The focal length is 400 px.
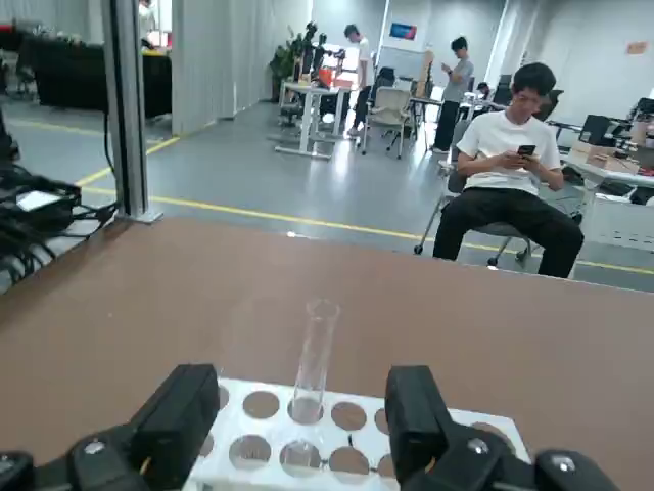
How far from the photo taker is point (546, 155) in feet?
6.645

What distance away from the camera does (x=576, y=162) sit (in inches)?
87.94

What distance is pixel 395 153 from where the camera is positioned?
5.266 metres

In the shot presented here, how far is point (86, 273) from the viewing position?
52.0cm

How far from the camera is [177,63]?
4301mm

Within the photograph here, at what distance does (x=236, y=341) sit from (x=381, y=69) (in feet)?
20.385

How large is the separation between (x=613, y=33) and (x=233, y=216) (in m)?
5.457

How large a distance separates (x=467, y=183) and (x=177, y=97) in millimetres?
3674

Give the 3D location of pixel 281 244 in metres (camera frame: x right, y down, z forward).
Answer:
(-0.083, -0.008, 0.677)

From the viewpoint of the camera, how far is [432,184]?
13.646ft

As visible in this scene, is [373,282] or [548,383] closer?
[548,383]

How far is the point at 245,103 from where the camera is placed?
21.152 feet

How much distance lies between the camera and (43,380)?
1.183 ft

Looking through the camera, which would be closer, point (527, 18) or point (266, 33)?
point (527, 18)

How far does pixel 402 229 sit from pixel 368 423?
2.738 meters

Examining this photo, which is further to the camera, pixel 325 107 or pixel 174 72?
pixel 325 107

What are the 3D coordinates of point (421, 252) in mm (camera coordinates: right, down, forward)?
(597, 16, 2587)

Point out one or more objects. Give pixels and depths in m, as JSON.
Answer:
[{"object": "seated person", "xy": [505, 173], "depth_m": 2.002}, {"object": "grey floor", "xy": [255, 179], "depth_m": 3.515}, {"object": "brown table", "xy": [123, 297], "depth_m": 0.486}]
